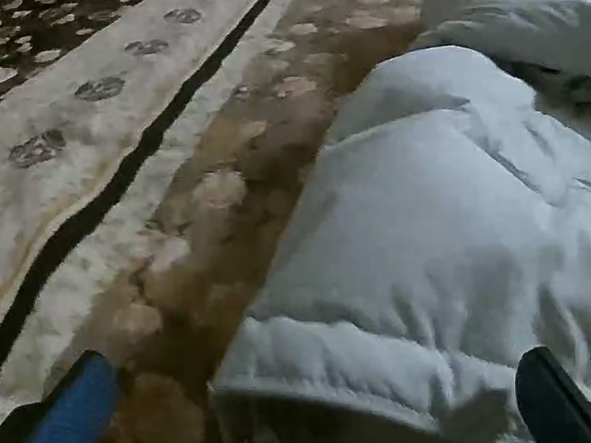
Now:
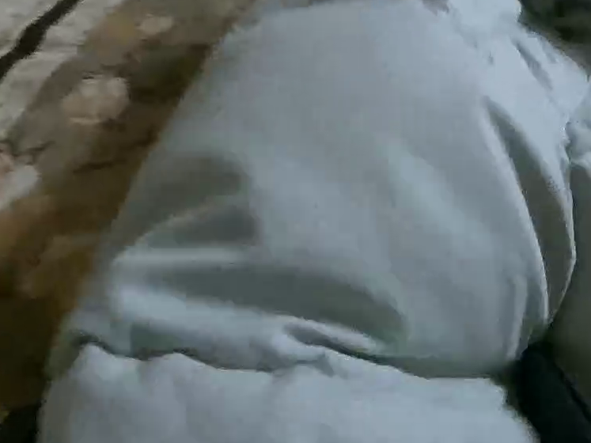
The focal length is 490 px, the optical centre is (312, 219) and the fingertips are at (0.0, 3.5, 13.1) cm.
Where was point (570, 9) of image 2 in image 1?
[583, 83]
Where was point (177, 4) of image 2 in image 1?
[266, 109]
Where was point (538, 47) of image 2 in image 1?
[549, 127]
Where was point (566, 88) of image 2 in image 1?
[569, 159]
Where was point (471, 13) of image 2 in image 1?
[490, 112]
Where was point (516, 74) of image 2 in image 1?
[527, 157]
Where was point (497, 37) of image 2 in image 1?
[511, 128]
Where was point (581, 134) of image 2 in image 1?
[576, 196]
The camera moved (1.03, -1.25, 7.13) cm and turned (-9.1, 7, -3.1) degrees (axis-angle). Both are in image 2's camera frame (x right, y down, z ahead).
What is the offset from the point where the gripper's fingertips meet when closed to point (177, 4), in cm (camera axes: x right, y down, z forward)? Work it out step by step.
In image 1: (266, 109)
Lens distortion: too large to triangulate
Estimated depth ≈ 26.3 cm
Right of the camera ≈ -8.0 cm
Down from the camera ≈ -12.8 cm
From the fingertips = (right, down, depth) - fingertips = (-8.0, -12.8, 26.3) - (0.0, 3.5, 13.1) = (-8.0, -16.3, 13.2) cm
Between the fingers? no
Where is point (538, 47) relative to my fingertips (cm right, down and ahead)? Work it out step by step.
In image 1: (549, 127)
Lens distortion: large, but it mostly cancels out here
Without the rotation = (549, 127) rotated by (9.1, -7, 3.1) degrees = (493, 62)
Disparity in x = 493 - 538 = -45 px
Pixels from centre = 493 - 312 = 181 px
Depth = (focal length × move right - pixels from centre × move ahead) / disparity = (490 × 1.03 - 181 × 7.13) / (-45) = (504.7 - 1290.53) / (-45) = -785.83 / (-45) = 17.5 cm
Right of the camera ≈ 9.2 cm
Down from the camera ≈ -7.0 cm
From the fingertips = (right, down, depth) - fingertips = (9.2, -7.0, 17.5) - (0.0, 3.5, 13.1) = (9.2, -10.5, 4.4) cm
Between the fingers? no
